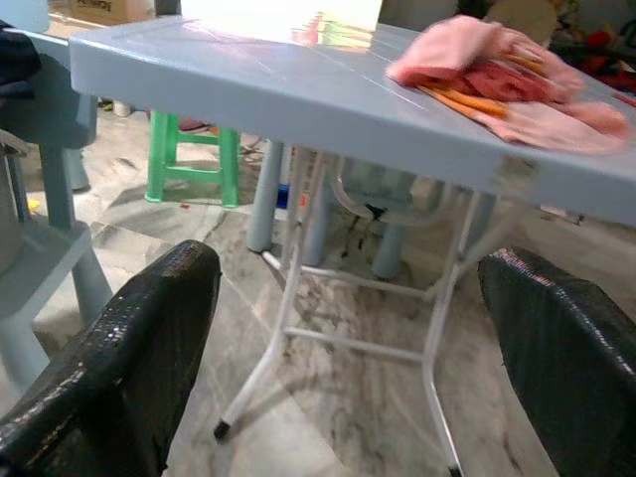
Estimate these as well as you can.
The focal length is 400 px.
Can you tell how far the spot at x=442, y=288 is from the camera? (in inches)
34.8 in

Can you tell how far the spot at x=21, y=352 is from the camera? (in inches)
27.3 in

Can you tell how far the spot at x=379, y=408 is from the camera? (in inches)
36.8 in

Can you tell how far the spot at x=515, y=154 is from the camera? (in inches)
12.3 in

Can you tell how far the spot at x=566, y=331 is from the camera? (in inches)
2.7 in

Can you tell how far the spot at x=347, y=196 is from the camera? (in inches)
33.4 in

